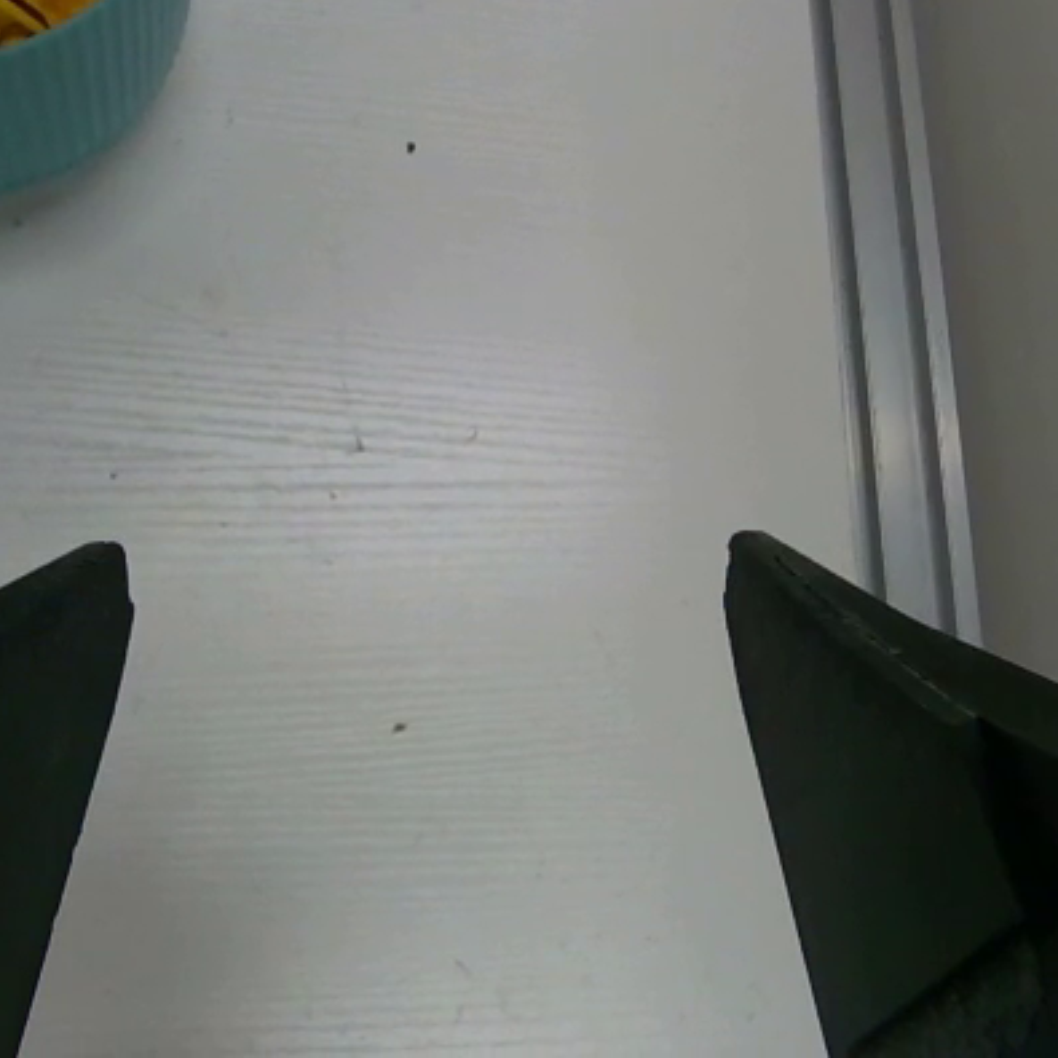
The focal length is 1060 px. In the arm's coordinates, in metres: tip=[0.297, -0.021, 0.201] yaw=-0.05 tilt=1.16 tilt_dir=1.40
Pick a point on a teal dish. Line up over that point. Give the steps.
Teal dish: at (9, 119)
Where the gripper would land: (296, 644)
Offset right in the image ≈ -0.081 m
Offset up in the image ≈ 0.119 m
Image right, in the arm's axes = (cos(yaw), sin(yaw)) = (cos(-0.05), sin(-0.05)) = (0.999, -0.050)
Image up, in the arm's axes = (-sin(yaw), cos(yaw)) = (0.050, 0.999)
Move = offset right × image right + offset up × image up = -0.081 × (0.999, -0.050) + 0.119 × (0.050, 0.999) = (-0.075, 0.123) m
Target = tip + move = (0.297, -0.021) + (-0.075, 0.123) = (0.222, 0.102) m
Length of the move = √((-0.075)² + 0.123²) = 0.144 m
Lined up before the move (within 0.02 m)? 0.144 ≥ 0.02, so no
